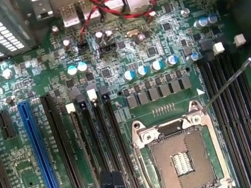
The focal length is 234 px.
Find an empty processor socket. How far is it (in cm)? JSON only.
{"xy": [183, 160], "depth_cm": 21.2}
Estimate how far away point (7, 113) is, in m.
0.205
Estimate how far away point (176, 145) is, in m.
0.211
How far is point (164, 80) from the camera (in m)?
0.211
